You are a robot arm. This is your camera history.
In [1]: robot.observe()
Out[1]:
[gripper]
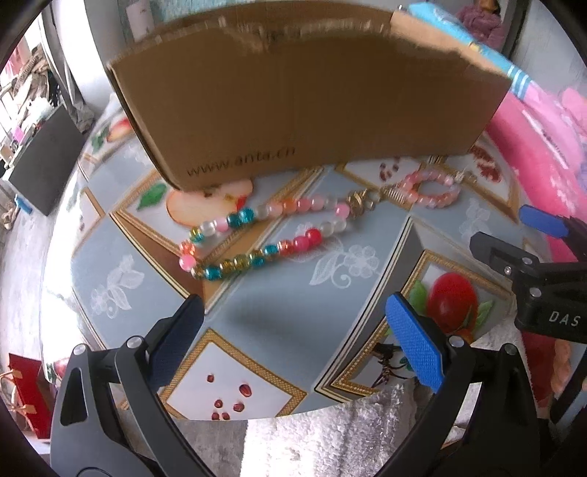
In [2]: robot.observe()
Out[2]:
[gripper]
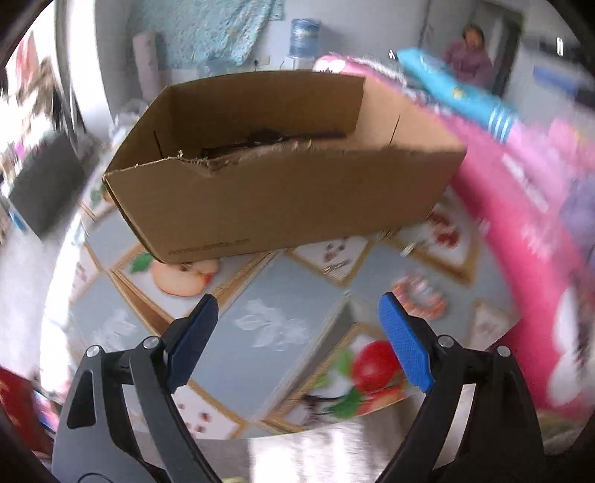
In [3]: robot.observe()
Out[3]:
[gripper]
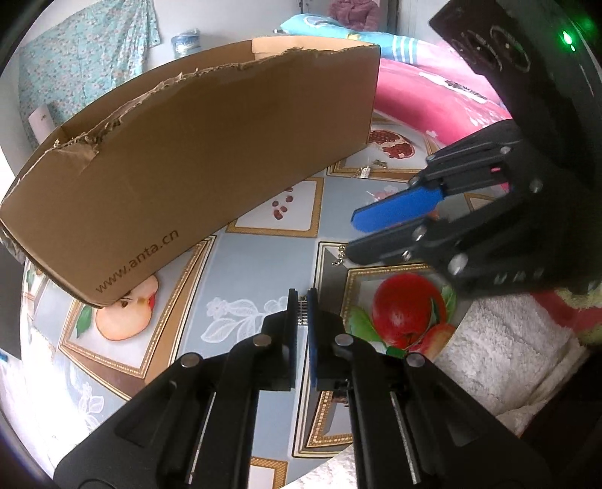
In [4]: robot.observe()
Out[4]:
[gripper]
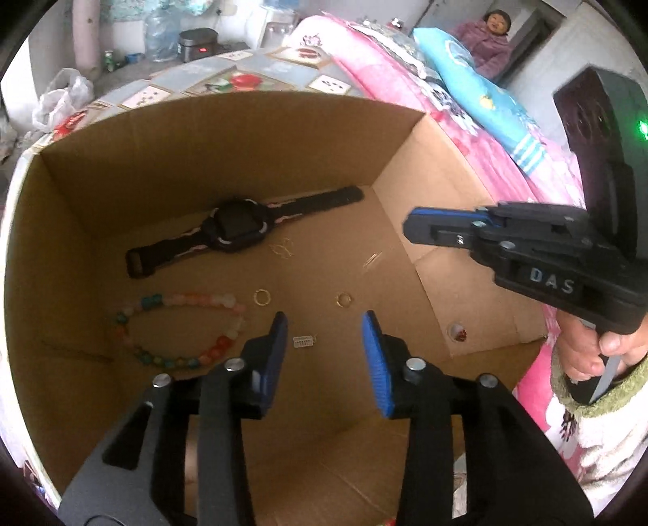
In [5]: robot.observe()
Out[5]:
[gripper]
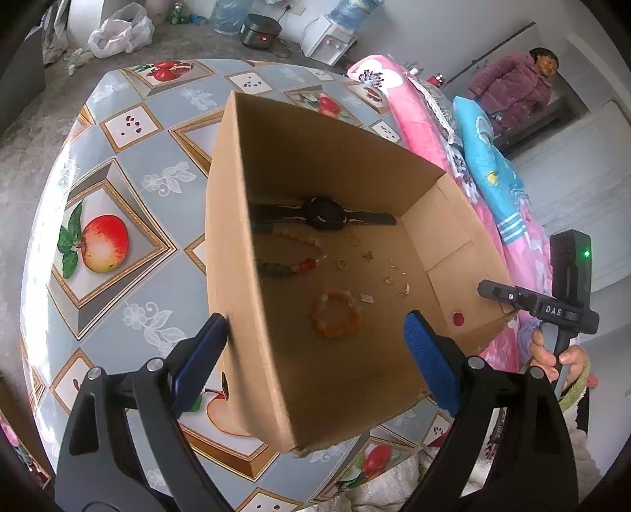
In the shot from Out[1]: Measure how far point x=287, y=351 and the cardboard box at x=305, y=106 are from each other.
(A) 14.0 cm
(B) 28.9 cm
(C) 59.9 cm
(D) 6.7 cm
A
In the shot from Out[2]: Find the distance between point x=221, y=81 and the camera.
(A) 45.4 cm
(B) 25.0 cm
B
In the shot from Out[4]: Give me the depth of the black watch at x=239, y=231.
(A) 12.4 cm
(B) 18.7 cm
B
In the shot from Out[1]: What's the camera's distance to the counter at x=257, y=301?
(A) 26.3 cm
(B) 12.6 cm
B
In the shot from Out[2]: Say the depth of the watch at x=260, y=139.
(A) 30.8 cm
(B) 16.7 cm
A
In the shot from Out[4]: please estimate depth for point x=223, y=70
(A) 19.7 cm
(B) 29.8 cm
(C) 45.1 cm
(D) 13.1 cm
B
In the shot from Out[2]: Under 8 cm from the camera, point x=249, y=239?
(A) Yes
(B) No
B
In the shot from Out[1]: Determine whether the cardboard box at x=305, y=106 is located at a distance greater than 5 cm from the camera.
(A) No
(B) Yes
B
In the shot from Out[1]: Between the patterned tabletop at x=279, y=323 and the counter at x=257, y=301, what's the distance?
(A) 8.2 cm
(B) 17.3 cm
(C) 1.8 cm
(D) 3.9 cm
C
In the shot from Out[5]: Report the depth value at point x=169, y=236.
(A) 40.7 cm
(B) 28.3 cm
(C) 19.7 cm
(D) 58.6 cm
C
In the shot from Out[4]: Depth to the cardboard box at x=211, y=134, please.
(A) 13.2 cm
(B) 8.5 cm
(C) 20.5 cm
A
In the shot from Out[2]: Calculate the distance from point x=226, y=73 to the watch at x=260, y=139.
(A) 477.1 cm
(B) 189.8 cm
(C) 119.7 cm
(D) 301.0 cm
B
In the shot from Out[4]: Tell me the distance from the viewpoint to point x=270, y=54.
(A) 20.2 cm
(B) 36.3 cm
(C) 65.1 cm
B
